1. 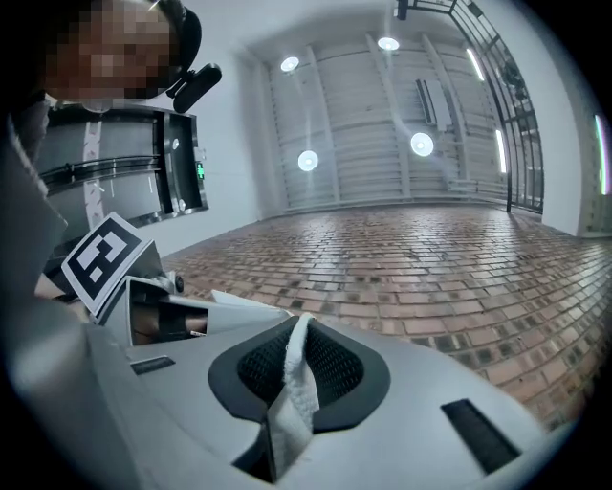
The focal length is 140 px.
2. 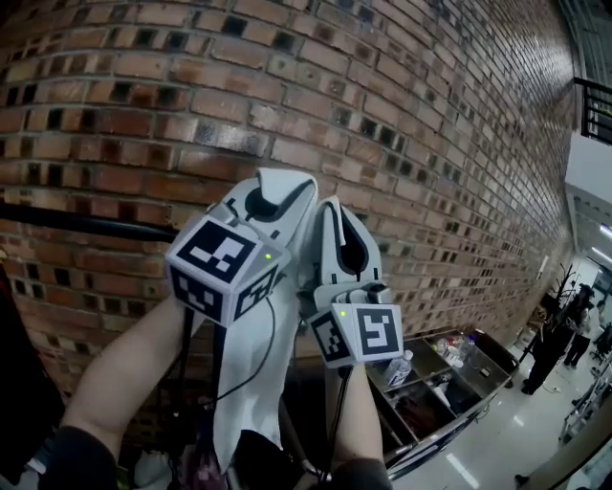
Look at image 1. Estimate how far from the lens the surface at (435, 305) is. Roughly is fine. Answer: Close to 0.3 m.
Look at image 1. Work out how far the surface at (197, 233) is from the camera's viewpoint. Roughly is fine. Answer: Maybe 2.2 m.
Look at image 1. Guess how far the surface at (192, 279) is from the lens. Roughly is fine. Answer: Somewhere near 0.8 m.
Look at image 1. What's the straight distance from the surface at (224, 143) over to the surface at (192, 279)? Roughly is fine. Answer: It's about 3.2 m.
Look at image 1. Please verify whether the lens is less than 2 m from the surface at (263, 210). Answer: No.
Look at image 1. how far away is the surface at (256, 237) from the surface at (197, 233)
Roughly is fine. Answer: Estimated: 1.4 m.
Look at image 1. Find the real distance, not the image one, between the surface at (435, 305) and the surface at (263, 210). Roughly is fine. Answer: About 4.1 m, straight-line.
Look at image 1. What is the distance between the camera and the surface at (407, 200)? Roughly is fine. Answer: 3.3 m from the camera.
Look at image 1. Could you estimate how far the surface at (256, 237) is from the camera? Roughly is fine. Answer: The depth is 1.8 m.
